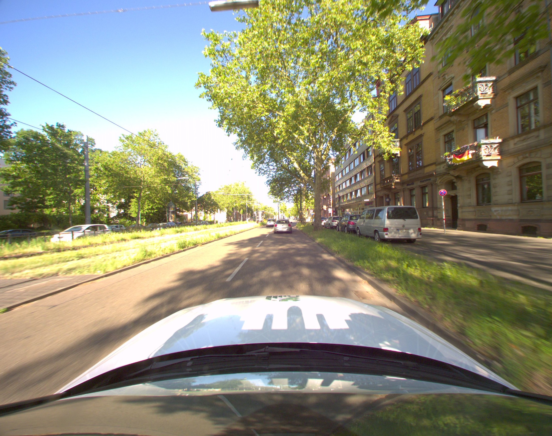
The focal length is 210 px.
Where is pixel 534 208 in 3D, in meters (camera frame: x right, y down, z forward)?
(13.16, -0.41, 10.69)

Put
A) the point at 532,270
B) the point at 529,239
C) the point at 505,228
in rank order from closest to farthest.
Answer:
the point at 532,270
the point at 529,239
the point at 505,228

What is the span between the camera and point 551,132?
7.39 feet

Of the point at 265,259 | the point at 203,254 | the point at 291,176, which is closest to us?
the point at 265,259

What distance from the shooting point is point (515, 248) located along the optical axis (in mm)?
7878

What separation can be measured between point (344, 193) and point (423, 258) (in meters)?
41.6

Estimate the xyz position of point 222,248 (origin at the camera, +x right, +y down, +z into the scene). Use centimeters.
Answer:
(-299, 162, 1075)

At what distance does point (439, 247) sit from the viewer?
8528 mm

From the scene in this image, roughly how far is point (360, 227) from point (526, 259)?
7259 millimetres

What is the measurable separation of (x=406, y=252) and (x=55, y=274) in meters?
10.5

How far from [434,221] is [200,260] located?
761 inches

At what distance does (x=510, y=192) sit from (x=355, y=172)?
1034 inches

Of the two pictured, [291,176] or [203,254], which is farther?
[291,176]

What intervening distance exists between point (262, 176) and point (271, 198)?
29701 millimetres

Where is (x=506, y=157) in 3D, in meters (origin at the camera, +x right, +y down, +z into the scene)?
(13.01, -3.35, 11.87)

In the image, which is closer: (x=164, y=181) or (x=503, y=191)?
(x=503, y=191)

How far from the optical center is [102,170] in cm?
2999

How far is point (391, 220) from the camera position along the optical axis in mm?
9593

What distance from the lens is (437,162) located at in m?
17.3

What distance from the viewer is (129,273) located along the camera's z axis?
6096 millimetres

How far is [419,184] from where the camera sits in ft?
65.2

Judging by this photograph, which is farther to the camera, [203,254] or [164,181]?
[164,181]

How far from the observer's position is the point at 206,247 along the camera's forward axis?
1131cm
